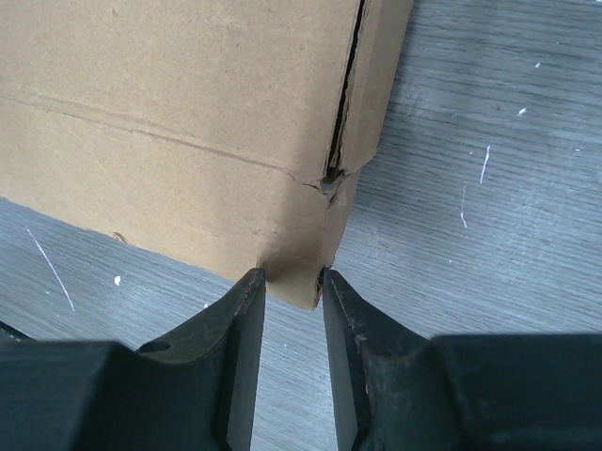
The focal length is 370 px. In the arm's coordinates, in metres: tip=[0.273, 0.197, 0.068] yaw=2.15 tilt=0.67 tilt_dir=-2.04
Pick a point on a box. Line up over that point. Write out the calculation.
Box: at (203, 132)
Where the gripper would land: (290, 273)
Gap right in the image ≈ -0.028 m
Gap up in the image ≈ 0.056 m
Image right, in the arm's axes = (cos(yaw), sin(yaw)) = (cos(2.15), sin(2.15)) = (-0.547, 0.837)
Image up, in the arm's axes = (-sin(yaw), cos(yaw)) = (-0.837, -0.547)
Move = gap right * image right + gap up * image up = -0.028 * (-0.547, 0.837) + 0.056 * (-0.837, -0.547) = (-0.032, -0.054) m
Goal = tip + move = (0.273, 0.197) + (-0.032, -0.054) = (0.241, 0.143) m
Length of the move = sqrt((-0.032)^2 + (-0.054)^2) = 0.063 m
Already lined up (within 0.02 m)? 0.063 >= 0.02, so no
